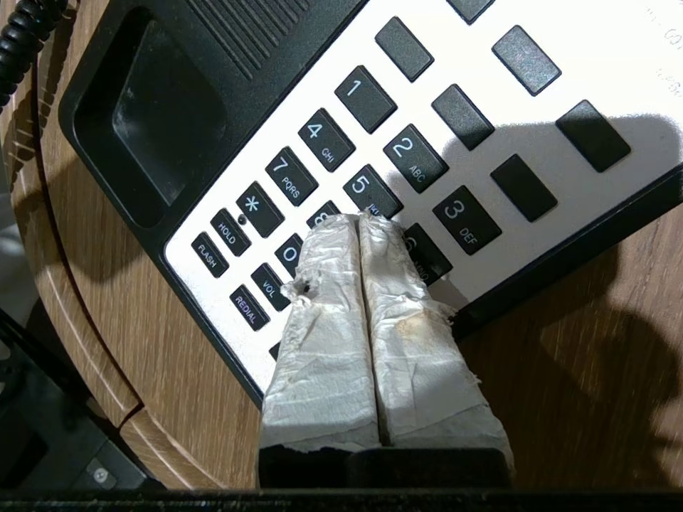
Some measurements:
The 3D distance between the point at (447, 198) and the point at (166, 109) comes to 10.2 cm.
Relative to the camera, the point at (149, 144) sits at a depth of 16.6 cm.
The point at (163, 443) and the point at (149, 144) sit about 13.8 cm from each other.
